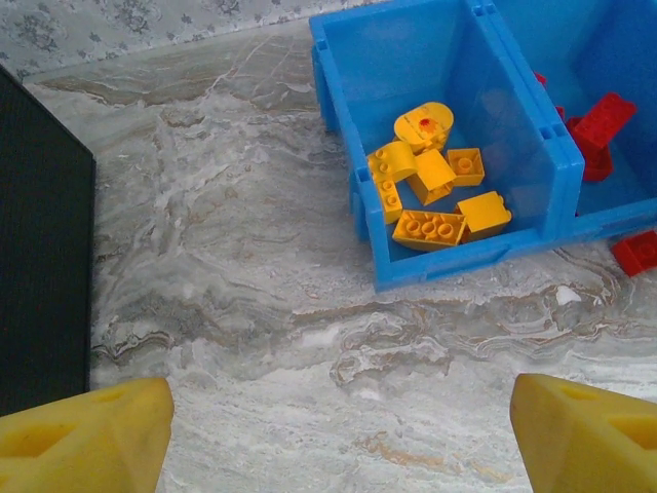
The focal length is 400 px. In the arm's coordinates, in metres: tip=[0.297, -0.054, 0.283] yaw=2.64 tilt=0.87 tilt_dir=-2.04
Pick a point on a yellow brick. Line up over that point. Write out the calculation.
Yellow brick: at (425, 231)
Going straight down, the gripper lands at: (354, 420)
Gap right in the image ≈ 0.070 m
Gap up in the image ≈ 0.160 m
Image right, in the arm's axes = (cos(yaw), sin(yaw)) = (cos(2.64), sin(2.64)) = (-0.877, 0.481)
Image up, in the arm's axes = (-sin(yaw), cos(yaw)) = (-0.481, -0.877)
Move = gap right * image right + gap up * image up = 0.070 * (-0.877, 0.481) + 0.160 * (-0.481, -0.877) = (-0.138, -0.107) m
Goal = tip + move = (0.297, -0.054) + (-0.138, -0.107) = (0.159, -0.161) m
Length of the move = sqrt((-0.138)^2 + (-0.107)^2) = 0.175 m
Lined up before the move (within 0.02 m)? 0.175 >= 0.02, so no
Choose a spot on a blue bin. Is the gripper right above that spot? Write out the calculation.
Blue bin: at (386, 59)
Going straight down, the gripper lands at: (354, 420)
Gap right in the image ≈ 0.041 m
Gap up in the image ≈ 0.334 m
Image right, in the arm's axes = (cos(yaw), sin(yaw)) = (cos(2.64), sin(2.64)) = (-0.877, 0.481)
Image up, in the arm's axes = (-sin(yaw), cos(yaw)) = (-0.481, -0.877)
Move = gap right * image right + gap up * image up = 0.041 * (-0.877, 0.481) + 0.334 * (-0.481, -0.877) = (-0.197, -0.273) m
Goal = tip + move = (0.297, -0.054) + (-0.197, -0.273) = (0.100, -0.327) m
Length of the move = sqrt((-0.197)^2 + (-0.273)^2) = 0.337 m
Lined up (within 0.02 m)? 0.337 >= 0.02, so no
